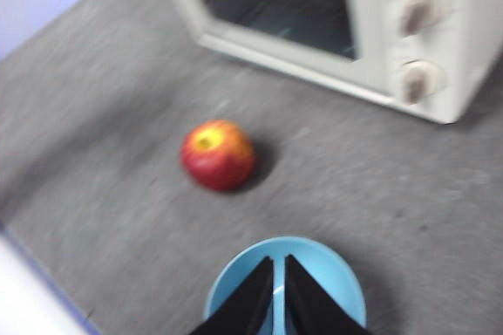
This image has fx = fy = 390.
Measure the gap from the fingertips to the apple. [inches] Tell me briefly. Estimated at 10.9 inches.
